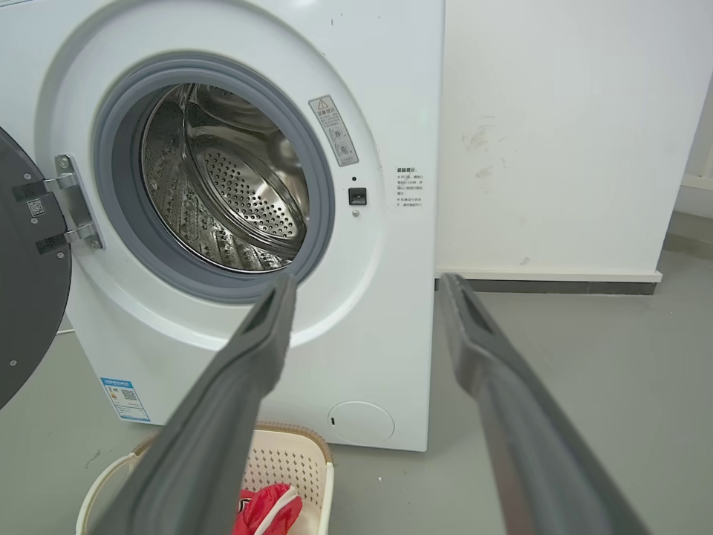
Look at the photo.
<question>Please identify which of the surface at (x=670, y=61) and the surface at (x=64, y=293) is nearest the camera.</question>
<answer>The closer one is the surface at (x=64, y=293).</answer>
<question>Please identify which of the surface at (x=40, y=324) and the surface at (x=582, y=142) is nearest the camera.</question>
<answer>The closer one is the surface at (x=40, y=324).</answer>
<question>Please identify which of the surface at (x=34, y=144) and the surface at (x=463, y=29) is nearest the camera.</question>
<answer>The closer one is the surface at (x=34, y=144).</answer>
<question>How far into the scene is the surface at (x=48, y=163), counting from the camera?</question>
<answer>Somewhere near 511 mm.</answer>
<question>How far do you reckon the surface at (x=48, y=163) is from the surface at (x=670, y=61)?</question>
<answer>That's roughly 1254 mm.</answer>
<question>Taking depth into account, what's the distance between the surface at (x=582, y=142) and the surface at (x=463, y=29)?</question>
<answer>Roughly 411 mm in a straight line.</answer>
